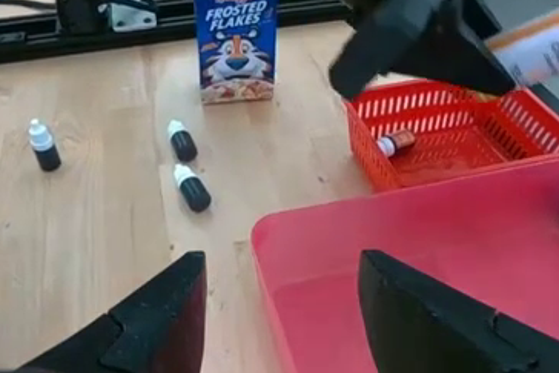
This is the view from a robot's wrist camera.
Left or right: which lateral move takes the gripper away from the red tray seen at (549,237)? left
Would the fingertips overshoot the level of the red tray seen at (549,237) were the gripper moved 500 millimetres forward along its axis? yes
